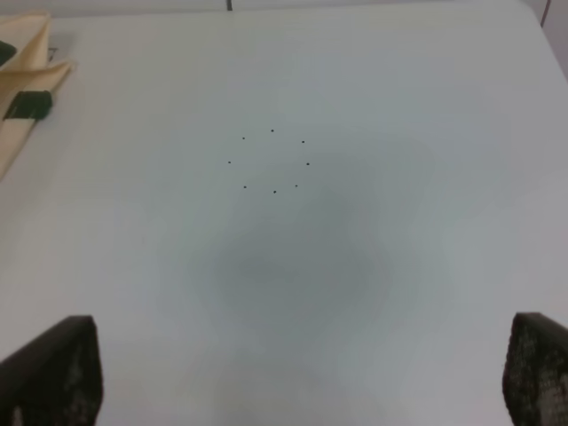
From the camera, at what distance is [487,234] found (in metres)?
0.376

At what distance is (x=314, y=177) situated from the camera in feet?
1.399

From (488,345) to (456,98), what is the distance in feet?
0.813

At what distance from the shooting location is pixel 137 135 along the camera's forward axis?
0.480m

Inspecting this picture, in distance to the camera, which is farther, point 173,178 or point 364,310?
point 173,178

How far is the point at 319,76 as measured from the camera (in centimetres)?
52.5

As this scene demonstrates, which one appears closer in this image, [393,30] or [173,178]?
[173,178]

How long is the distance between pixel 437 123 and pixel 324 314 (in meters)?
0.213

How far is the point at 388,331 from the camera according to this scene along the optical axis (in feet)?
1.082

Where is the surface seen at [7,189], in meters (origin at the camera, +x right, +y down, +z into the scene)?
(-0.225, -0.020, 0.441)

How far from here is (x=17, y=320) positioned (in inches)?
13.88

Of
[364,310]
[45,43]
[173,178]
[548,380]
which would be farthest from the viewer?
[45,43]

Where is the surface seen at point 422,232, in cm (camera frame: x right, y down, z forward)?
(9.6, 1.3, 38.1)

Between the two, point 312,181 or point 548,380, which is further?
point 312,181

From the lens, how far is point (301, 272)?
1.194 ft

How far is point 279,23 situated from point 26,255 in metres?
0.371

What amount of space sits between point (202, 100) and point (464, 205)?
0.258m

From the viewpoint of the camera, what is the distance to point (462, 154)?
17.09 inches

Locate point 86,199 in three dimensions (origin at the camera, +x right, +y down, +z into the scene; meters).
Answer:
(-0.157, -0.011, 0.427)

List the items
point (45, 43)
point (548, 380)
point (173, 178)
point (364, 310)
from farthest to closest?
point (45, 43), point (173, 178), point (364, 310), point (548, 380)

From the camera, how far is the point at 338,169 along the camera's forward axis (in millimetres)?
432

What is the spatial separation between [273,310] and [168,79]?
11.71 inches

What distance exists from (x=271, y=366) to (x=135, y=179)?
202 millimetres
